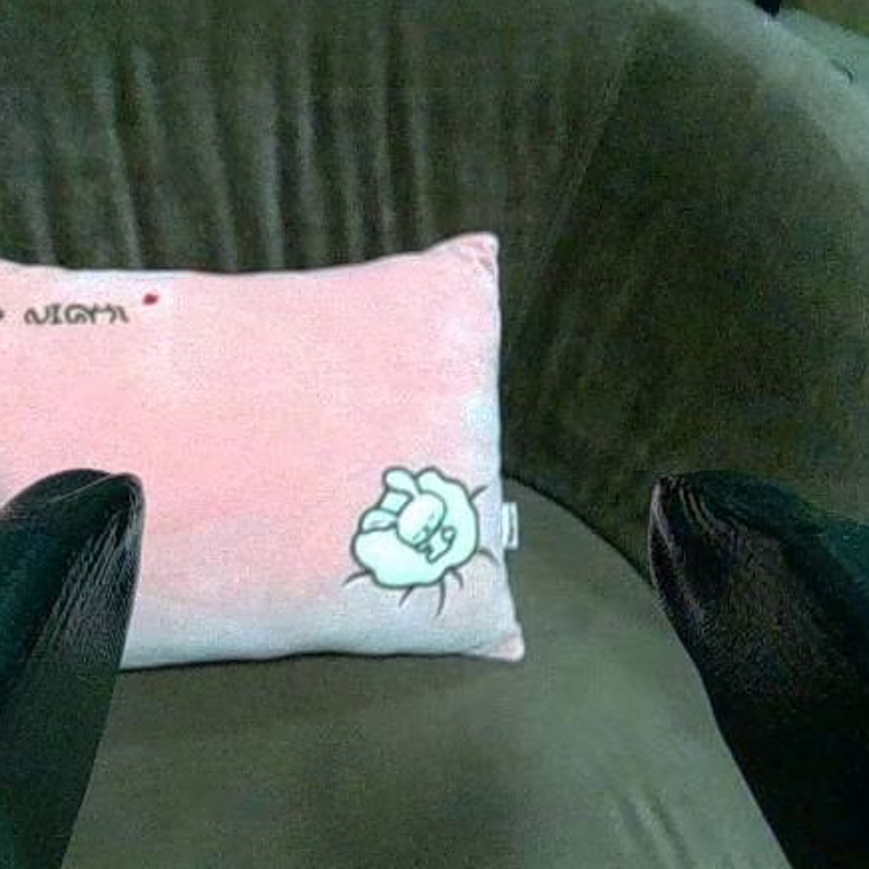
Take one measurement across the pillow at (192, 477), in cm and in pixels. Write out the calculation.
Real size: about 23.7 cm
Endpoints: (192, 272), (192, 660)
Size in the image = 660 - 272 = 388 px
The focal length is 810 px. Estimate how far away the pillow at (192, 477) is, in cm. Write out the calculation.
Distance from the camera = focal length * real size / size in the image = 810 * 23.7 / 388 = 49.5 cm
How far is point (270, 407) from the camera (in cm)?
47.9
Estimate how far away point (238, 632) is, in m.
0.479
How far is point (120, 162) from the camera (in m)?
0.545
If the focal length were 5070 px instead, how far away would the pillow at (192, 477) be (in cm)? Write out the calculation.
Distance from the camera = focal length * real size / size in the image = 5070 * 23.7 / 388 = 309.7 cm
